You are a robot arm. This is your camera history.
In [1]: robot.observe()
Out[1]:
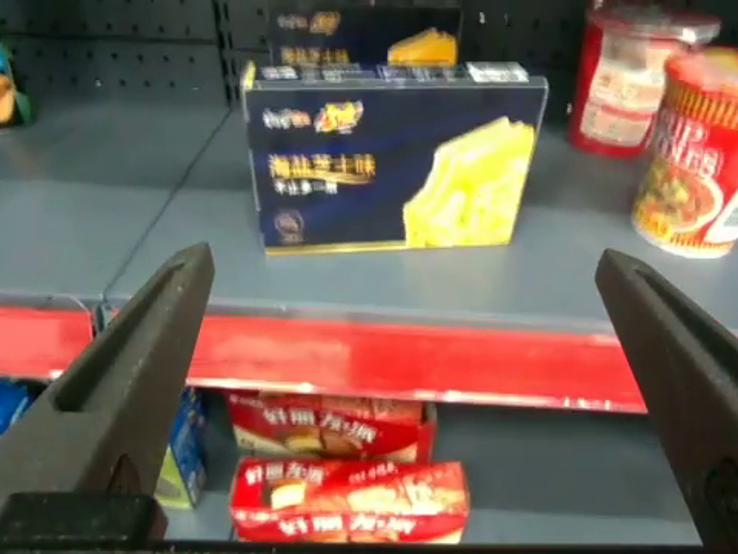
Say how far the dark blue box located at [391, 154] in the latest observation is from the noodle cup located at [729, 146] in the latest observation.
approx 19.4 cm
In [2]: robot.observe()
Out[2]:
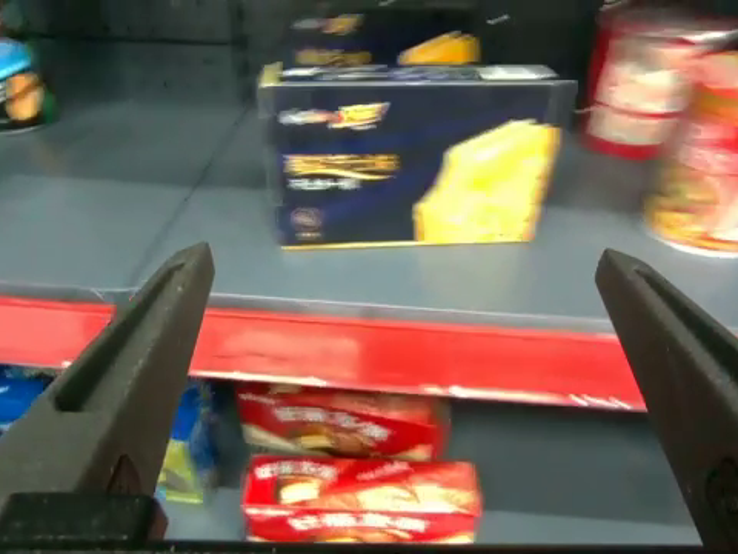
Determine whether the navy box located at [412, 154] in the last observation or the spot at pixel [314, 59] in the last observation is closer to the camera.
I'd say the navy box located at [412, 154] in the last observation.
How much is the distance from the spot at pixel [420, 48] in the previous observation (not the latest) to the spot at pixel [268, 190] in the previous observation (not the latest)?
Around 22.3 cm.
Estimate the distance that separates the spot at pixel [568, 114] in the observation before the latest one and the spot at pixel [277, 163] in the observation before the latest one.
34.2 cm
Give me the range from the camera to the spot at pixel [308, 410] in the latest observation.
Approximately 59.5 cm.
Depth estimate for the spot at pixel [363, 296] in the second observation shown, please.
29.1 cm, roughly.
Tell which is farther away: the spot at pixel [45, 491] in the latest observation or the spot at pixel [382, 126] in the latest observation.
That's the spot at pixel [382, 126] in the latest observation.
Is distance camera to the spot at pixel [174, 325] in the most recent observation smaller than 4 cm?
No.
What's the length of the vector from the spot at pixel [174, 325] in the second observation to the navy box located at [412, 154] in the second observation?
Straight line: 21.3 cm.
